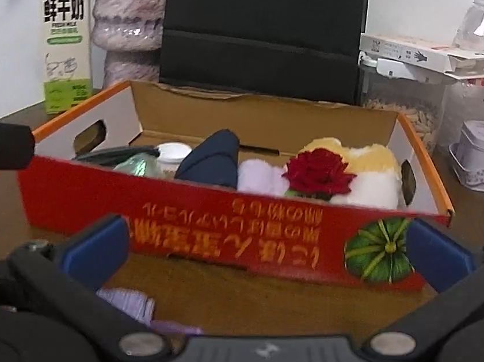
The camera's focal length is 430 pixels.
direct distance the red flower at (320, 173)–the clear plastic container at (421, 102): 21.7 centimeters.
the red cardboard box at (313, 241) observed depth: 27.4 centimeters.
